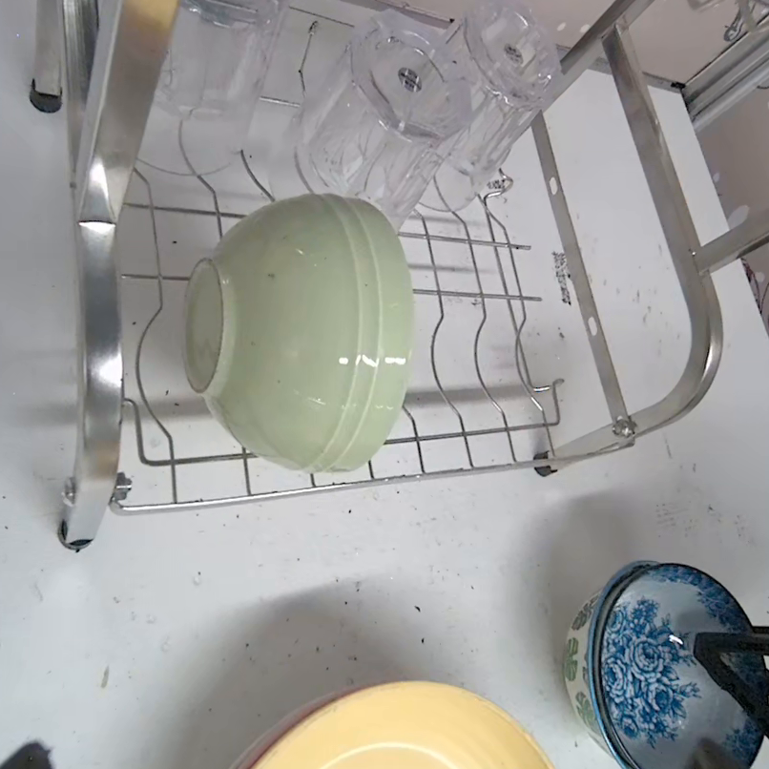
Query: What depth direction, closer to the camera or farther from it, takes the leaf-print bowl at pixel (664, 708) to the pale green ceramic bowl at pixel (301, 294)? Return JSON.
Result: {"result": "closer"}
Query: Measured from the pale green ceramic bowl at pixel (301, 294), is the leaf-print bowl at pixel (664, 708) up or down in the camera frame? Return JSON.
Result: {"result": "down"}
Query: As seen in the frame, should the dish rack at pixel (486, 405) be carried up or down to reach the leaf-print bowl at pixel (664, 708)? Return JSON.
Result: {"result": "down"}
Query: is the pale green ceramic bowl at pixel (301, 294) narrow enough for a gripper opening of 0.21 m? Return JSON.
Result: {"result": true}
